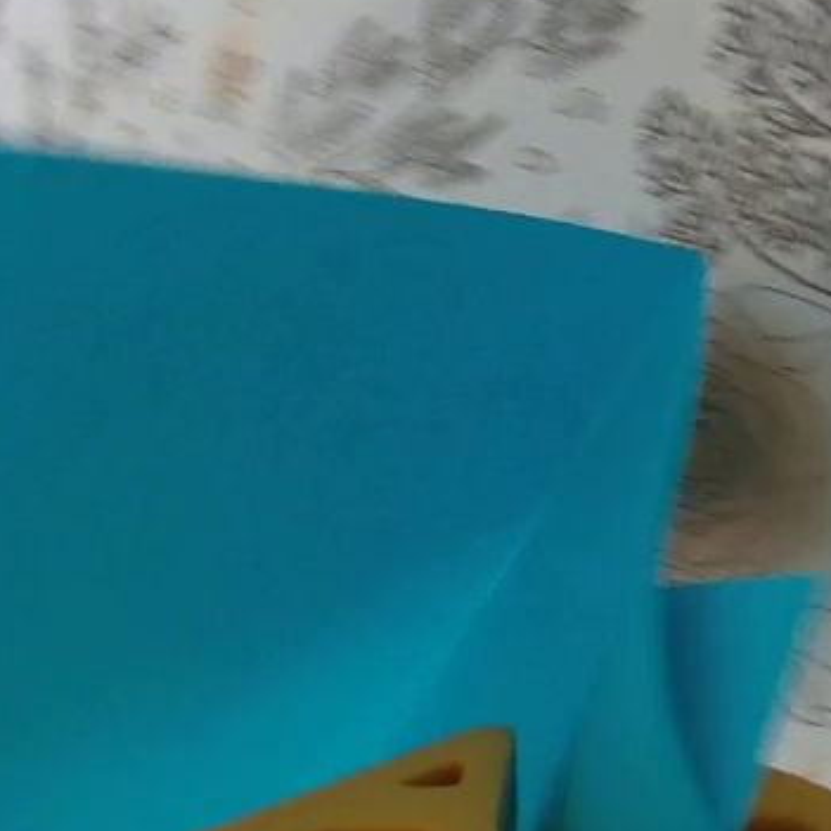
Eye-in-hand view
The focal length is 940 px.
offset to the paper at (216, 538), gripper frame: 40 millimeters to the left / 12 millimeters up / 23 millimeters forward
